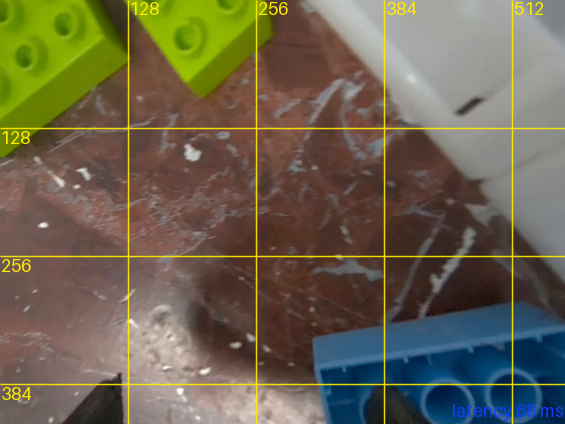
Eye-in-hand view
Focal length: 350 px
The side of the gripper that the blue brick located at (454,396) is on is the right.
